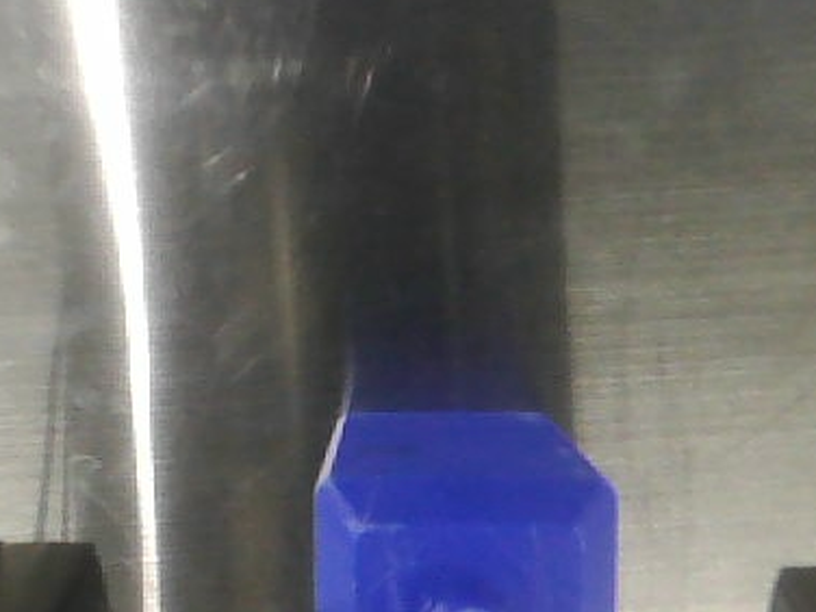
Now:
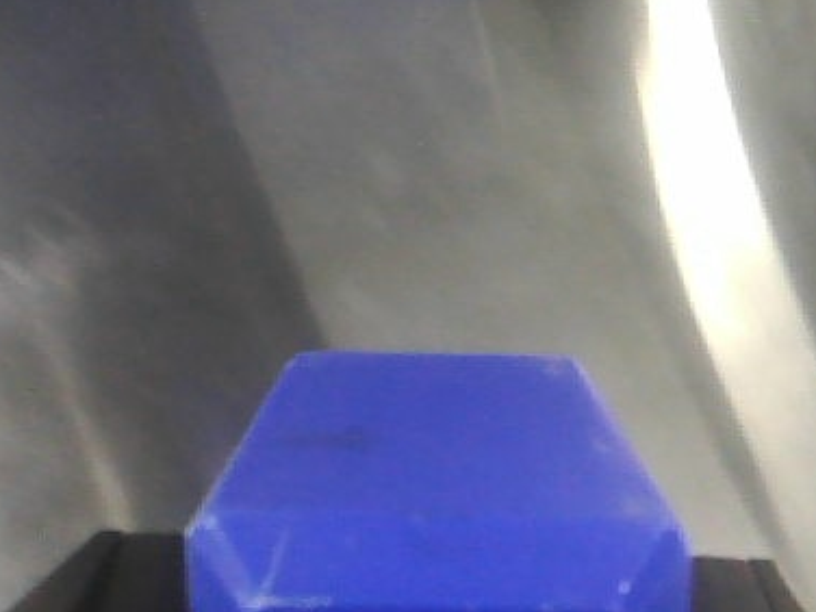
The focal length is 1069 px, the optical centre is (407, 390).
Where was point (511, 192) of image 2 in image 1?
[814, 157]
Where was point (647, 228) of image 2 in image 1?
out of view
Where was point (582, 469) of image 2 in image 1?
moved
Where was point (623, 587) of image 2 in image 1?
moved
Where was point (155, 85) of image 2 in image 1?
out of view
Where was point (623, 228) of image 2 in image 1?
out of view
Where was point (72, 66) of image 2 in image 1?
out of view
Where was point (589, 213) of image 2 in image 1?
out of view
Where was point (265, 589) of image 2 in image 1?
moved
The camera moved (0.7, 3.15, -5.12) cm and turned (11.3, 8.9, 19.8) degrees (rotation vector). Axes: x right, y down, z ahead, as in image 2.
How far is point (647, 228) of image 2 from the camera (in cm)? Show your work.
Same point in image 1: out of view, so can't triangulate
Depth by eye ~ 30.0 cm
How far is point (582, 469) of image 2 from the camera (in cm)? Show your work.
Same point in image 1: it moved, so can't triangulate
Depth by eye ~ 9.7 cm
